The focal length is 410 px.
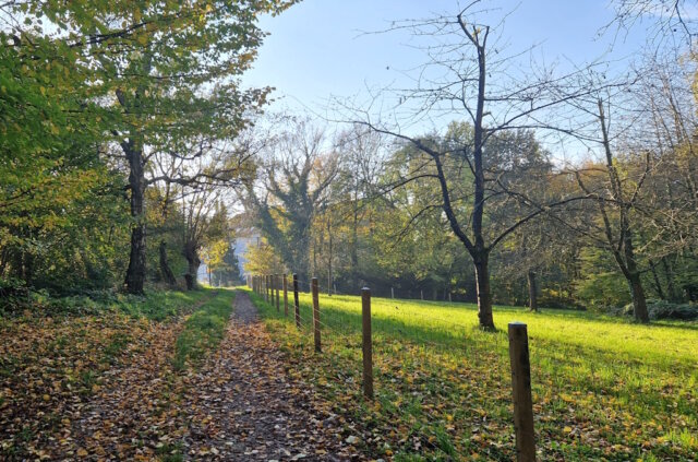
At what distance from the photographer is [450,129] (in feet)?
64.7

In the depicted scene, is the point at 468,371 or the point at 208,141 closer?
the point at 468,371

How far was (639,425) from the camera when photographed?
4793 mm

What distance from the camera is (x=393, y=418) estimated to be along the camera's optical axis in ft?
16.1

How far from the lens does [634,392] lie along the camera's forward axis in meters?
5.95

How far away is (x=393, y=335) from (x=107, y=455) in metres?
6.66

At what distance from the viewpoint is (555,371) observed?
697 centimetres

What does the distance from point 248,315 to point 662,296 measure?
22592 millimetres

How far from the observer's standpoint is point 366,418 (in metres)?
4.88

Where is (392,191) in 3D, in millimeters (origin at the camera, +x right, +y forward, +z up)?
(1288, 12320, 1174)

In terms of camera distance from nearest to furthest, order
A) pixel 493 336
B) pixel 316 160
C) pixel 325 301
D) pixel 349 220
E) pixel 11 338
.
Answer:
pixel 11 338 < pixel 493 336 < pixel 349 220 < pixel 325 301 < pixel 316 160

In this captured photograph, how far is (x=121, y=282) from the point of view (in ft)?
65.2

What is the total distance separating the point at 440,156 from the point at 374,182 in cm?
216

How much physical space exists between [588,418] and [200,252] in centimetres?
3653

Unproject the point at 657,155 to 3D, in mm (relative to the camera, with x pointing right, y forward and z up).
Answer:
(9758, 13047, 2383)

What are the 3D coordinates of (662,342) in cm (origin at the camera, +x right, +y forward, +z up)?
(836, 1098, -296)

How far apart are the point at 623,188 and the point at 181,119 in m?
14.1

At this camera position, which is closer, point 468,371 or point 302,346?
point 468,371

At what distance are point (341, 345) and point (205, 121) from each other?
567 centimetres

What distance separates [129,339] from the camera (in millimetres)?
9234

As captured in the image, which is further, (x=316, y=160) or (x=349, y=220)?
(x=316, y=160)

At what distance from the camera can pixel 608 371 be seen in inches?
273

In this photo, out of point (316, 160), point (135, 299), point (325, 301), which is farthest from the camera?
point (316, 160)
